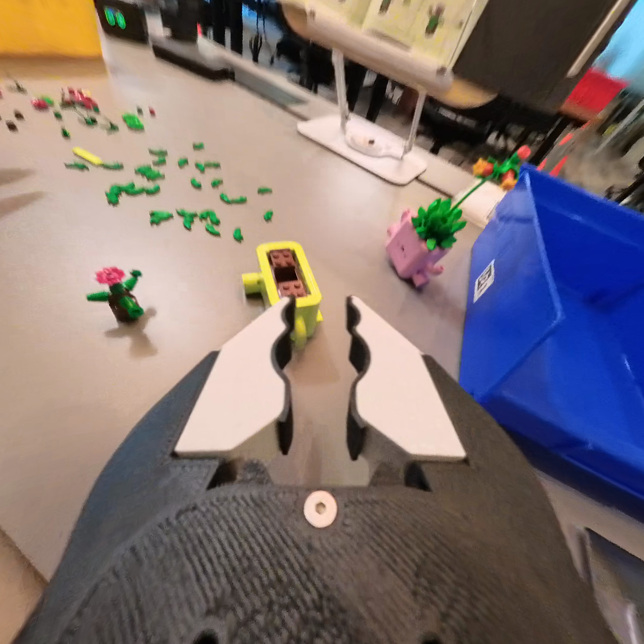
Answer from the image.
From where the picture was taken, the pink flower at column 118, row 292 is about 7 inches away.
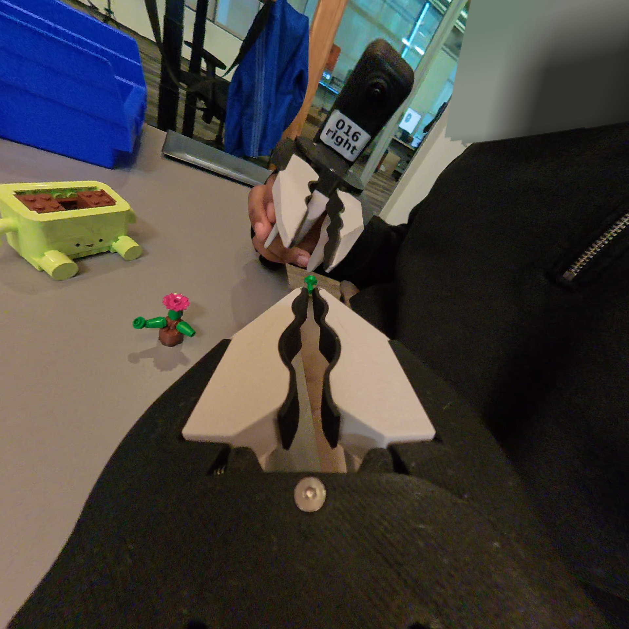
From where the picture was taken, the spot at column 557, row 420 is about 6 inches away.
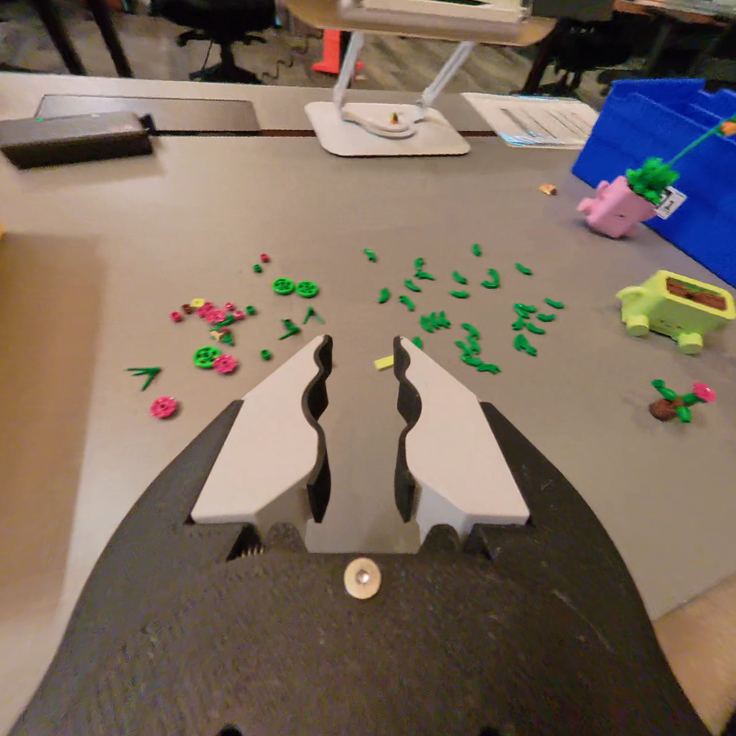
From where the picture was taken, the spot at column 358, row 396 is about 9 inches away.
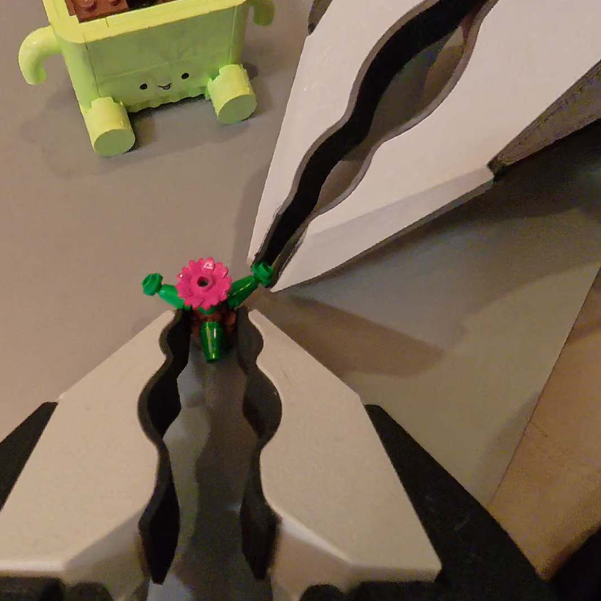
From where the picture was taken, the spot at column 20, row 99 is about 7 inches away.
